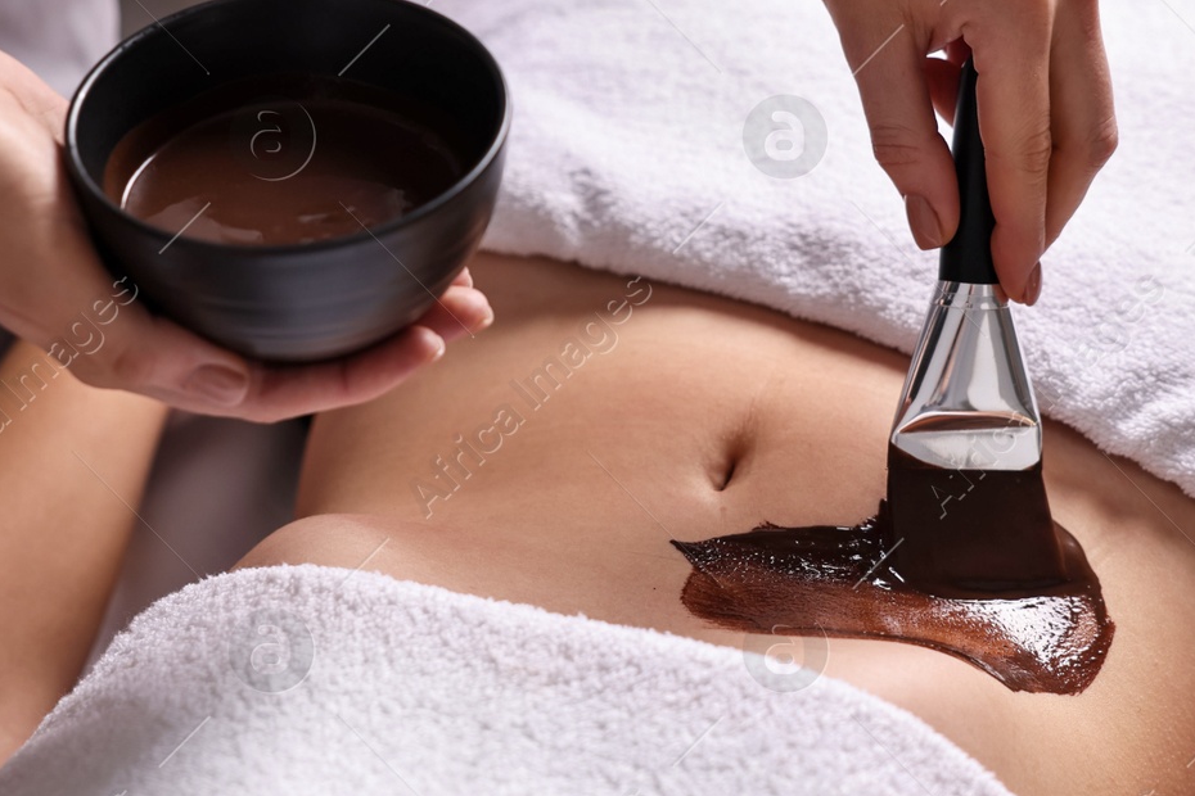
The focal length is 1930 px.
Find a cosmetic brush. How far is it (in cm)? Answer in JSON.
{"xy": [970, 412], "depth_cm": 59.0}
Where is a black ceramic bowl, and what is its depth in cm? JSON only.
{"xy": [303, 271], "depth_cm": 45.6}
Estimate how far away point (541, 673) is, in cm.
51.6
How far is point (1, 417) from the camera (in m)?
0.714
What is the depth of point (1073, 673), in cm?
56.2
